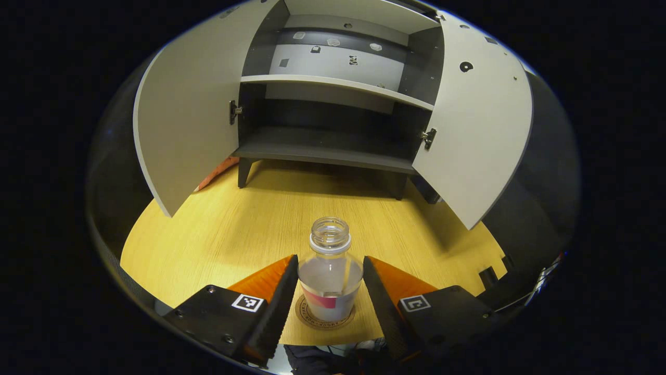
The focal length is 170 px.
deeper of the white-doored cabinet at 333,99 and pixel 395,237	white-doored cabinet at 333,99
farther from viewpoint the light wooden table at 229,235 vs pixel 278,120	pixel 278,120
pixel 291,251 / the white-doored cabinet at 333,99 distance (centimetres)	50.3
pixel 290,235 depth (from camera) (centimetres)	30.0
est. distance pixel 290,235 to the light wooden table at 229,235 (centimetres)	12.6
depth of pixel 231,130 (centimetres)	25.9
